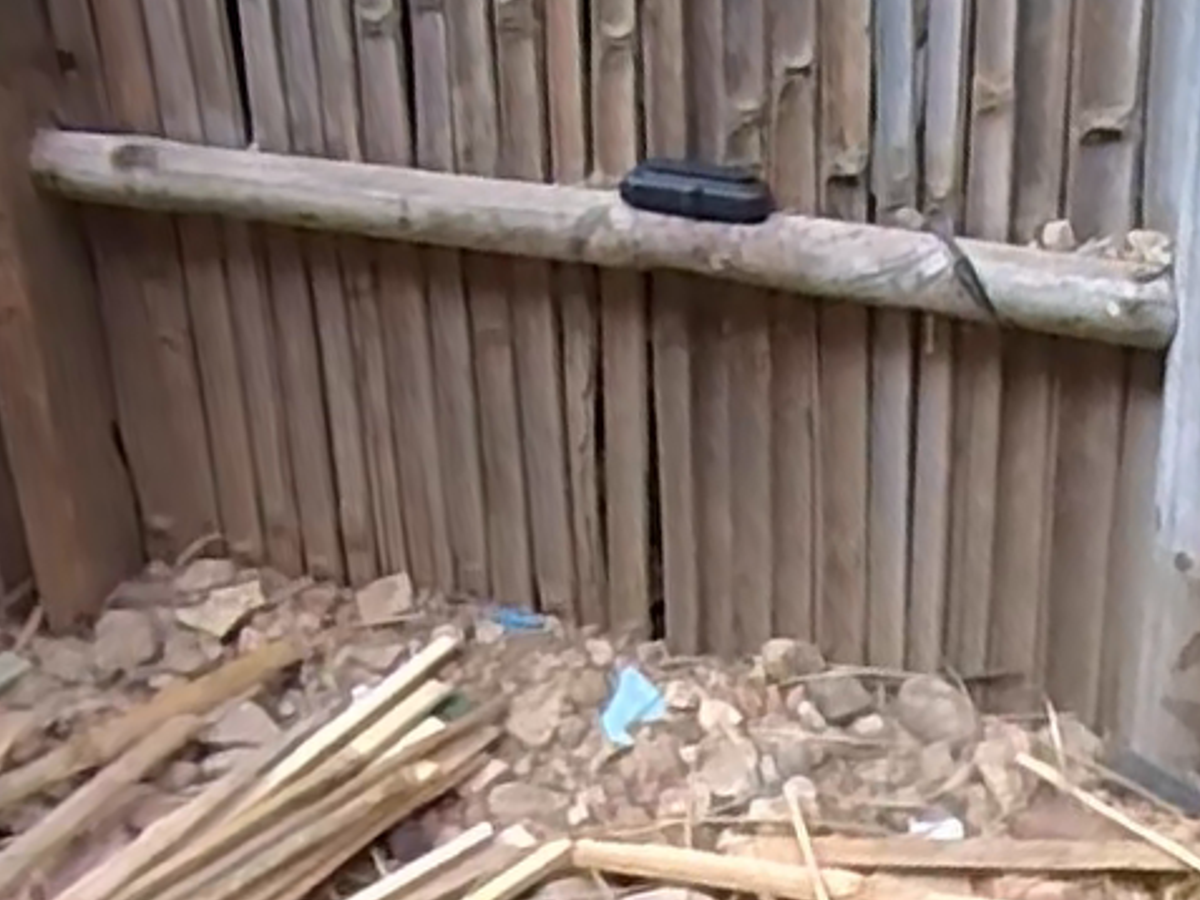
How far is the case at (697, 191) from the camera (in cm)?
113.3
